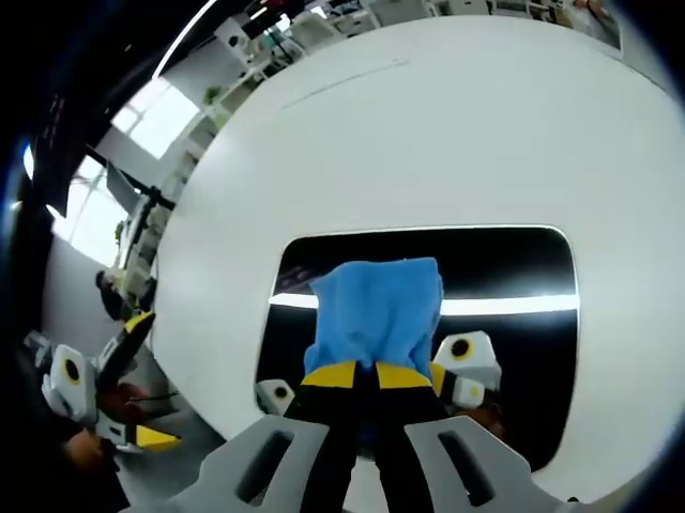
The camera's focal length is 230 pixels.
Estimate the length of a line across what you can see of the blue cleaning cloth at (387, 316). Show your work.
Real size ≈ 6.6 cm
Endpoints: (317, 314), (437, 318)
Apparent size = √((437 − 317)² + (318 − 314)²) = 120 px
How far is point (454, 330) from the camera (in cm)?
11.9
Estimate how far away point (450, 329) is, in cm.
12.0
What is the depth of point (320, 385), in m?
0.08
